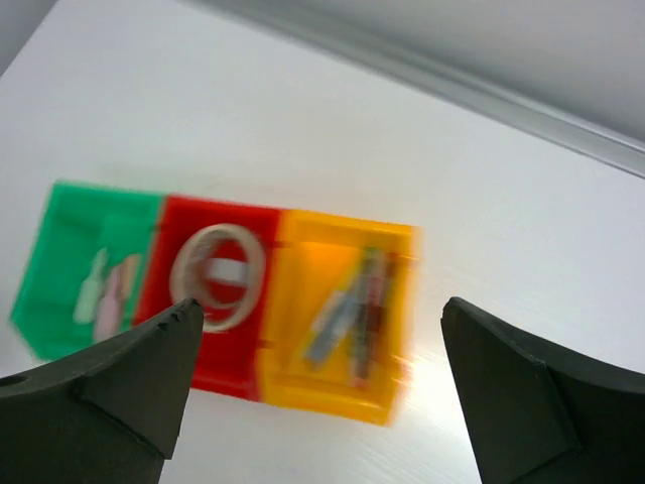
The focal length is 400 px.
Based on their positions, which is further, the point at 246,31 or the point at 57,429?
the point at 246,31

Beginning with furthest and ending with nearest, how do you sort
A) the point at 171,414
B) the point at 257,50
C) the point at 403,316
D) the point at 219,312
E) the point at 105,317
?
the point at 257,50, the point at 105,317, the point at 219,312, the point at 403,316, the point at 171,414

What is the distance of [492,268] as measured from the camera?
0.409 metres

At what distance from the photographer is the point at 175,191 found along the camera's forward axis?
463mm

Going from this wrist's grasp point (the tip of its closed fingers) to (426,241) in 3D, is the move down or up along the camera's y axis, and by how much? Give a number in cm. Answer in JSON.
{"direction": "up", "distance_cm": 2.7}

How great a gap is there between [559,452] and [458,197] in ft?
1.250

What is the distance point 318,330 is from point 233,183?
0.641ft

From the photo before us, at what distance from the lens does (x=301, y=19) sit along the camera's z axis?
52.3 cm

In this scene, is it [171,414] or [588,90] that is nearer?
[171,414]

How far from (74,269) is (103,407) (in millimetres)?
410

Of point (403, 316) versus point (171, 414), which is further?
point (403, 316)

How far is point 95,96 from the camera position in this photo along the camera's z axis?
505 millimetres

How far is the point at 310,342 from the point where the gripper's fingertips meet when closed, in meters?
0.264

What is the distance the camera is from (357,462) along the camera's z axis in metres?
0.378

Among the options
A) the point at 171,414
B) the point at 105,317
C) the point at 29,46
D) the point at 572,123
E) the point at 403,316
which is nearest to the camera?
the point at 171,414

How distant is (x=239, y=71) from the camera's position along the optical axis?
0.496 m

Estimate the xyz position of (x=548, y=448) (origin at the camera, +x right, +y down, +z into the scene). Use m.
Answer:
(0.044, 0.041, 0.078)

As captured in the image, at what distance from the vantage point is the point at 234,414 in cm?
39.8

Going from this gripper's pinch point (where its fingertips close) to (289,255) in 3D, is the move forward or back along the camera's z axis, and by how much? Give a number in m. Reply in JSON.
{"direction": "forward", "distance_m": 0.208}

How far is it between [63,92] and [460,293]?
551mm

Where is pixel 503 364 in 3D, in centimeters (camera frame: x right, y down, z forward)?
(4.4, 3.0, 9.8)

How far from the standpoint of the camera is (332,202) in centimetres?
44.2

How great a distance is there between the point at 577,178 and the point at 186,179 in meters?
0.438

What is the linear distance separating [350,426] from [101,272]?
1.030 ft

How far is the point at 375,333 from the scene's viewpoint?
15.70 inches

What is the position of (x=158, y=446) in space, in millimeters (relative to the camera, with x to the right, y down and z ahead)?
(-46, 55, 108)

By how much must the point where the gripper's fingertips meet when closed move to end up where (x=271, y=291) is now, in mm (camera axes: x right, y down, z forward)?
(-47, 18, 198)
